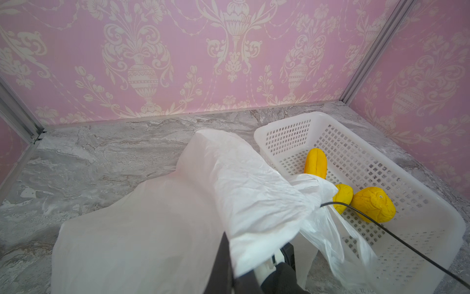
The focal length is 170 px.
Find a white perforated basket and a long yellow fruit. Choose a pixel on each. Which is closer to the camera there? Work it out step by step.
White perforated basket: at (428, 224), depth: about 31.8 cm
Long yellow fruit: at (315, 162), depth: about 42.4 cm
Compare the depths: 31.8 < 42.4
Closer to the camera: white perforated basket
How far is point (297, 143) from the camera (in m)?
0.506
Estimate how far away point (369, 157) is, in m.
0.407
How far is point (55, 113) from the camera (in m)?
0.489
